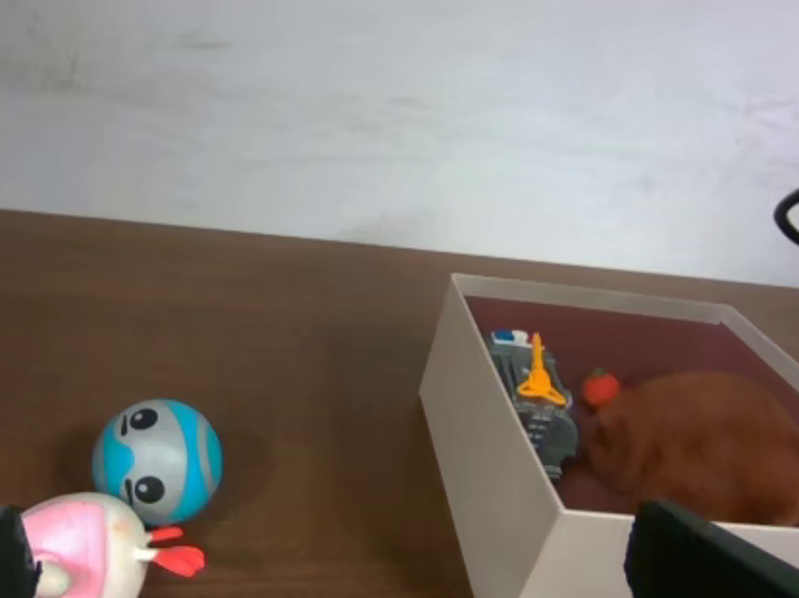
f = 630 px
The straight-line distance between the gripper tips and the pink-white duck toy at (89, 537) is 17.3 centimeters.
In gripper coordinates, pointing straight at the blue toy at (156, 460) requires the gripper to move down.
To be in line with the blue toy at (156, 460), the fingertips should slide 7.8 centimeters to the left.
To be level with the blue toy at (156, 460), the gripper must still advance 14.4 centimeters.
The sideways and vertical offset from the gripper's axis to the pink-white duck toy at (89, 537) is 9.2 centimeters to the left and 10.6 centimeters down.
